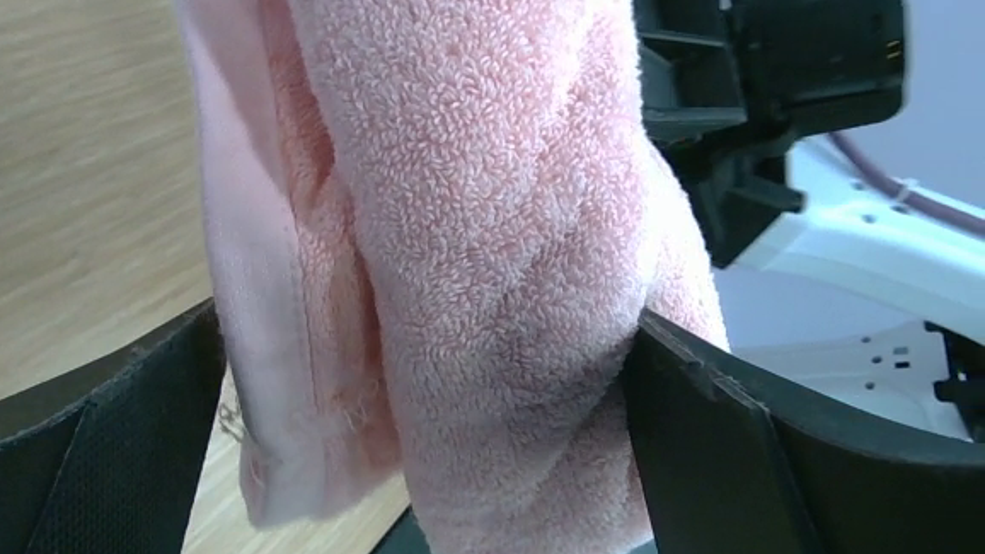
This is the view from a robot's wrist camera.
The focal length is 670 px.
sideways move needed to align with the towel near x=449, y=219 in mm? right 4 mm
